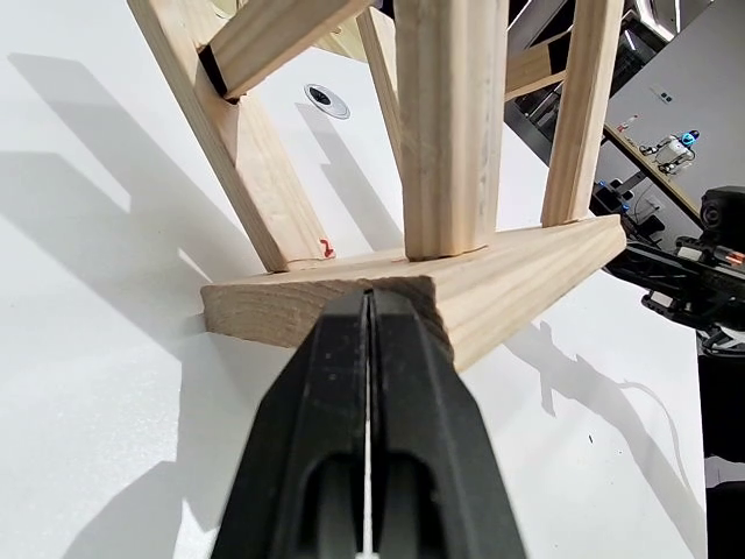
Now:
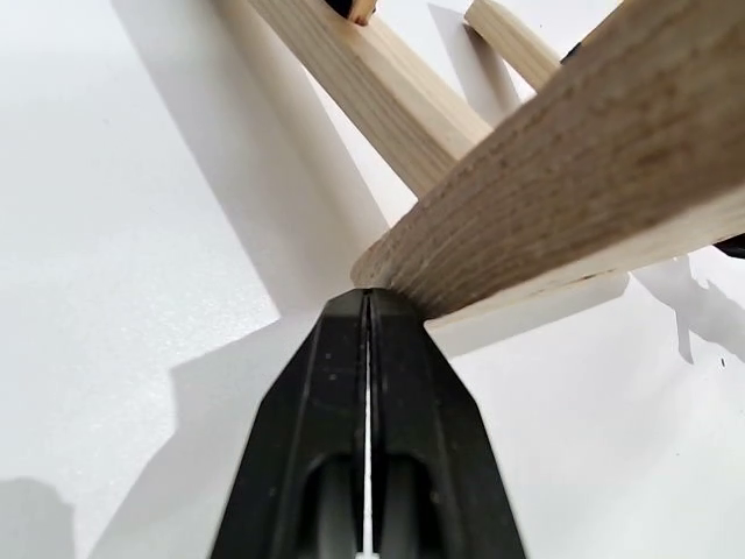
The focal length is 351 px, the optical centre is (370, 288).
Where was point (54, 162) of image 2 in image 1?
out of view
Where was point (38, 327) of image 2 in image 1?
out of view
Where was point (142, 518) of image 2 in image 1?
out of view
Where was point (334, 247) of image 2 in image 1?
[216, 408]
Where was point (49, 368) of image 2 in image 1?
out of view
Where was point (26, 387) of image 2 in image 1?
out of view
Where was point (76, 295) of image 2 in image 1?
out of view
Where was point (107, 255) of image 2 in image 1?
out of view
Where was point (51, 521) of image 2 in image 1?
out of view
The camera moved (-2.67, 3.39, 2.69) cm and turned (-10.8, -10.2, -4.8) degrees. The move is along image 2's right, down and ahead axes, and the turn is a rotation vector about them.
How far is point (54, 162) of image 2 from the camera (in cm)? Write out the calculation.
In image 1: out of view, so can't triangulate
Depth by eye ~ 10.9 cm
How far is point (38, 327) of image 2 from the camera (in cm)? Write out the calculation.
In image 1: out of view, so can't triangulate
Depth by eye ~ 9.3 cm
